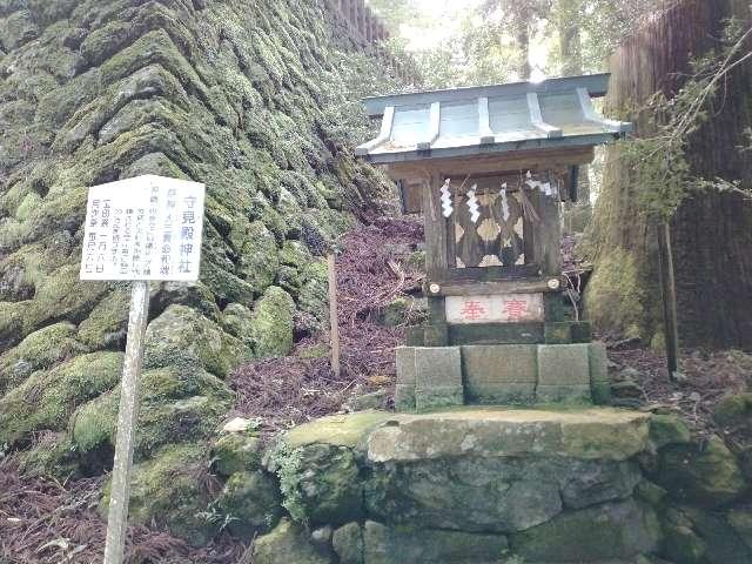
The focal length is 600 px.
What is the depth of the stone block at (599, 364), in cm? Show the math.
Edge pixels: (597, 341), (599, 381)
Real size ≈ 30.6 cm
Size in the image = sqrt((599 - 597)^2 + (381 - 341)^2) = 40 px
Distance = focal length * real size / size in the image = 600 * 30.6 / 40 = 459.0 cm
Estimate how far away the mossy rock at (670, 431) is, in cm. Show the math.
Edge pixels: (649, 432), (692, 432)
Real size ≈ 28.8 cm
Size in the image = 692 - 649 = 43 px
Distance = focal length * real size / size in the image = 600 * 28.8 / 43 = 401.9 cm
